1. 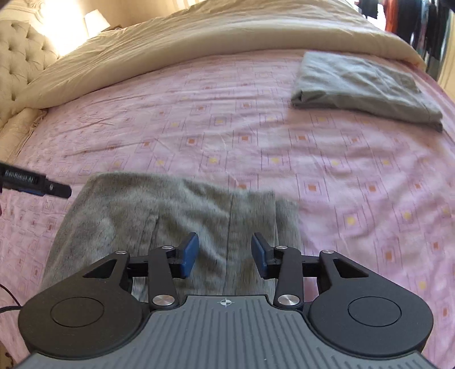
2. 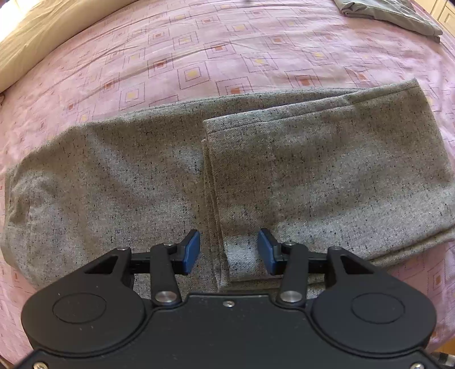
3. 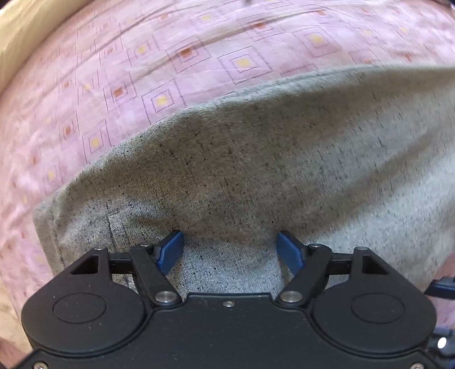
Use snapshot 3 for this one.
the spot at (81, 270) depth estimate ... 0.071 m
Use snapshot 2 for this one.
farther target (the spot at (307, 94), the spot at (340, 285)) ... the spot at (307, 94)
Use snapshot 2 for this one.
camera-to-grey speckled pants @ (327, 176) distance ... 0.163 m
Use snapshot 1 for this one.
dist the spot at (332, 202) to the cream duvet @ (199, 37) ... 0.581 m
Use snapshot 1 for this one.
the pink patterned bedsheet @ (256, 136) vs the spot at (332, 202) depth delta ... 0.080 m
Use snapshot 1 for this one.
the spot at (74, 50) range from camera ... 0.805 m
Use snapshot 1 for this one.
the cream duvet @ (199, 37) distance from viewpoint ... 0.504 m
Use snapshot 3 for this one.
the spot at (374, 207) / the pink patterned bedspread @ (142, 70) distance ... 0.245 m
